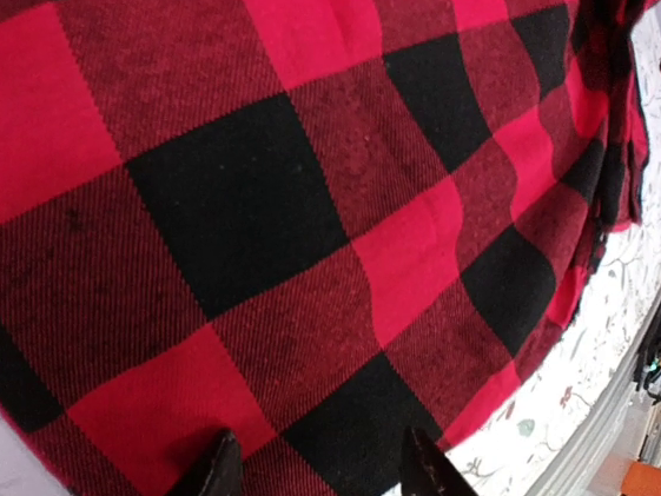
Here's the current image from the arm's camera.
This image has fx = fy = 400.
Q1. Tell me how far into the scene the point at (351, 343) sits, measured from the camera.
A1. 10.7 cm

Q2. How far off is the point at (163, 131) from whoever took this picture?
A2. 7.3 cm

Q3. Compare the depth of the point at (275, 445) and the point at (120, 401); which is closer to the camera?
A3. The point at (120, 401)

